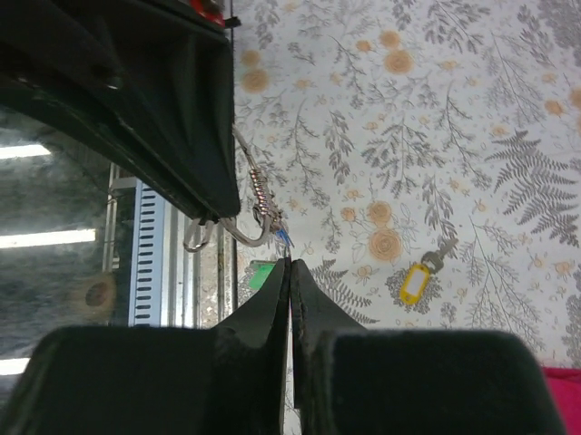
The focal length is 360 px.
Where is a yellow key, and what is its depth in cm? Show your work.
Position in the image: (418, 275)
Edges: (405, 303), (423, 266)
Size in pixels = sqrt((423 - 405)^2 + (303 - 266)^2) = 41 px
True size ≈ 4.9 cm
Distance = focal length * true size / size in pixels = 360 * 4.9 / 41 = 43.0 cm
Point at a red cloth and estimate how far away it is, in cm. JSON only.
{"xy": [564, 381], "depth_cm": 35.1}
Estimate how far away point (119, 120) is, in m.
0.134
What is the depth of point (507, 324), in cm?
39.3
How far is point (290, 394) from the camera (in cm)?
7.6
